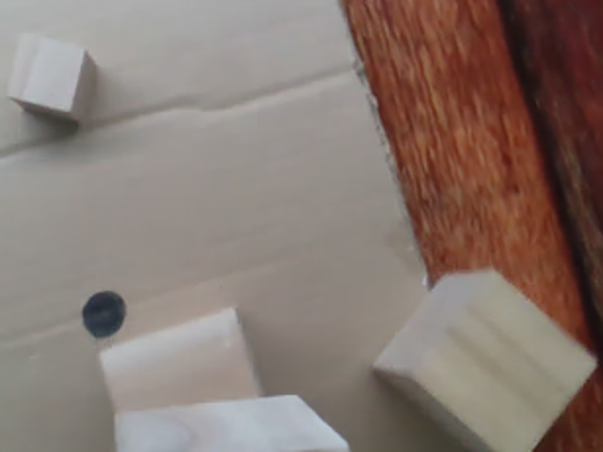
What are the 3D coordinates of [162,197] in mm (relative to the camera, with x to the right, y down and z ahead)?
(-68, -14, 430)

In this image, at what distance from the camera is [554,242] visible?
449mm

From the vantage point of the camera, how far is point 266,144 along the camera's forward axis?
1.431 feet

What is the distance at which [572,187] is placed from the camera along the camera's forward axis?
45.1 cm

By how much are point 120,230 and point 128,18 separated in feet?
0.342

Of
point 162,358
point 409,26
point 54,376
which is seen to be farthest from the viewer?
point 409,26

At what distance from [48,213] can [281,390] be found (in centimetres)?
14.3

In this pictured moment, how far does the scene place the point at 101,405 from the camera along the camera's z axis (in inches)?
16.63

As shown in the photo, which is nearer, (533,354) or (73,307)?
(533,354)

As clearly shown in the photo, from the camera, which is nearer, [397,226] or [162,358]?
[162,358]

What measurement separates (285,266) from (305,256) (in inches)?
0.42

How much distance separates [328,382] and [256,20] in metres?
0.181

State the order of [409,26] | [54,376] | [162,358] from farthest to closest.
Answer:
[409,26] > [54,376] > [162,358]

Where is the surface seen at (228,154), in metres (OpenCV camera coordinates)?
(-0.036, -0.035, 0.434)

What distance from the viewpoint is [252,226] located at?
433 mm

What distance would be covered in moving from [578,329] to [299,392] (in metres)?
0.141

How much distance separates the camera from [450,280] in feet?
1.397

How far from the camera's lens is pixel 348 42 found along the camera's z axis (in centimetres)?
44.3

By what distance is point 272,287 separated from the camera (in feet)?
1.417

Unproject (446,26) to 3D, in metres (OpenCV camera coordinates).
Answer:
(0.072, -0.099, 0.451)

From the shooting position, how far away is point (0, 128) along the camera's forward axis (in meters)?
0.427

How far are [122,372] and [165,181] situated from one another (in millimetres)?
106

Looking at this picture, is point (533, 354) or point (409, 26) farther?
point (409, 26)
